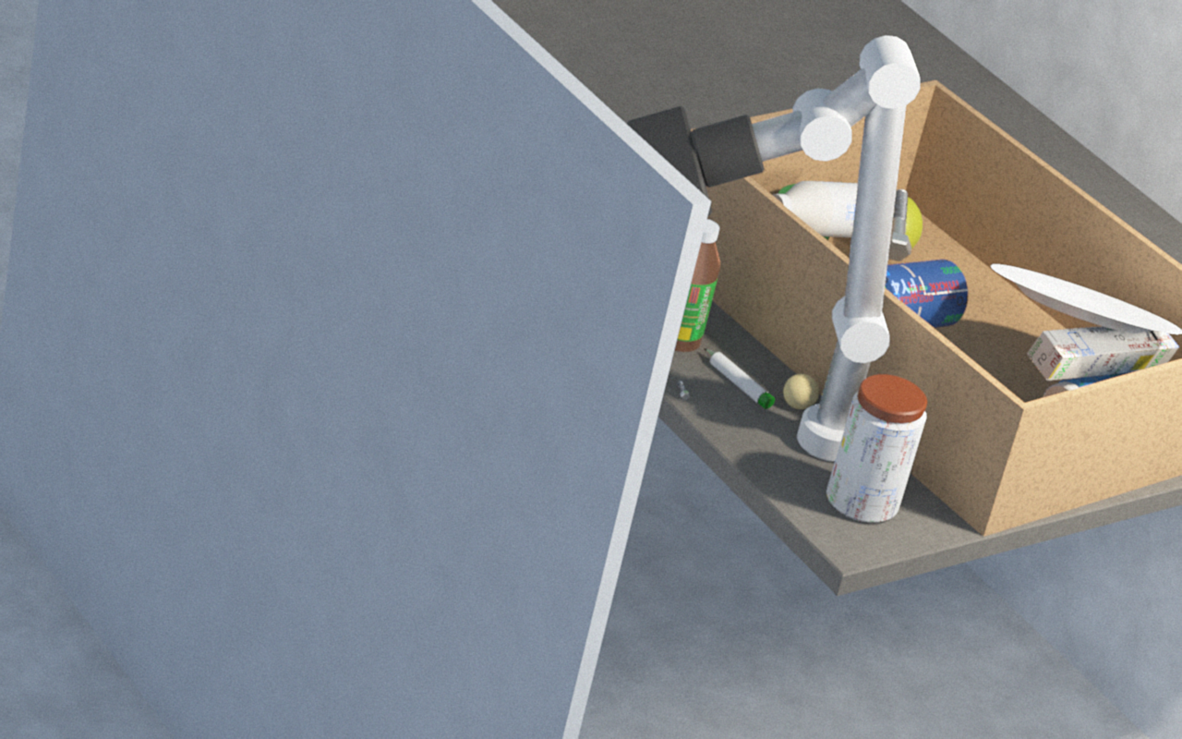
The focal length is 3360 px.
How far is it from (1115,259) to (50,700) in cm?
142.0

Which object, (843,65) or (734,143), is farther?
(843,65)

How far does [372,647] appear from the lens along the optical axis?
12.177 ft

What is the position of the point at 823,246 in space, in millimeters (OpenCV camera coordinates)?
(261, -139, 3774)

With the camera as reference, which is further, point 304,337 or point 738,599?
point 738,599

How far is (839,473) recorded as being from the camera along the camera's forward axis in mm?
3619

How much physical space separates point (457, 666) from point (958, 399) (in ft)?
2.017

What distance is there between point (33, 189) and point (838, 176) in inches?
39.89

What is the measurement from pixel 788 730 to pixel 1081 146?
86.7 cm

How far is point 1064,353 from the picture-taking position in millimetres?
3748

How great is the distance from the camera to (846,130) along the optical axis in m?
3.481

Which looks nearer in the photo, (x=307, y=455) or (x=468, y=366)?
(x=468, y=366)

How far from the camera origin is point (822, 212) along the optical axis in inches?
154.00

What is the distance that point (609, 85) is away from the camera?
14.265 ft

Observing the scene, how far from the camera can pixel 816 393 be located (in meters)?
3.779

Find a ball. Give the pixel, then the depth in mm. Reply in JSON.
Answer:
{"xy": [801, 392], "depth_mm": 3769}

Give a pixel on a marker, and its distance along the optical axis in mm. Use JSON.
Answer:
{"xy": [741, 379], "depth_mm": 3798}

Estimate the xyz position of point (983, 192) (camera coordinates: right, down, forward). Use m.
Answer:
(0.482, -0.217, 4.120)

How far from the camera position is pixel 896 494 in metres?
3.619
